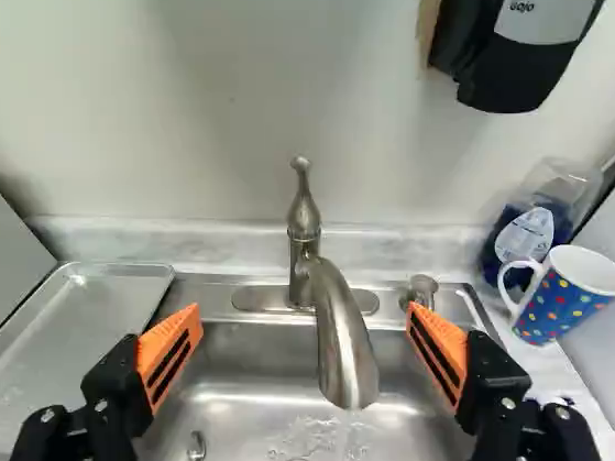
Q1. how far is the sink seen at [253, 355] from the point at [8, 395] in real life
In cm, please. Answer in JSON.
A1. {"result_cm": 35.0}

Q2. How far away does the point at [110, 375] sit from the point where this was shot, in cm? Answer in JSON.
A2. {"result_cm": 10.6}

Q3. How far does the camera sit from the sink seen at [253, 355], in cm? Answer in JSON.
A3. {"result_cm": 47.1}

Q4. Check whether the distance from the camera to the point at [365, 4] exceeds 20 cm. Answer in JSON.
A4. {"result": true}

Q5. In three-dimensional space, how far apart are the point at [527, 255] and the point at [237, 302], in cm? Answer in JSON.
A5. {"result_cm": 46.5}

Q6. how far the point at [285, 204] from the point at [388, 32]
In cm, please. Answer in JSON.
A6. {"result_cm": 26.9}

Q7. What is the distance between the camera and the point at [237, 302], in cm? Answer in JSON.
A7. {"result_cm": 45.8}

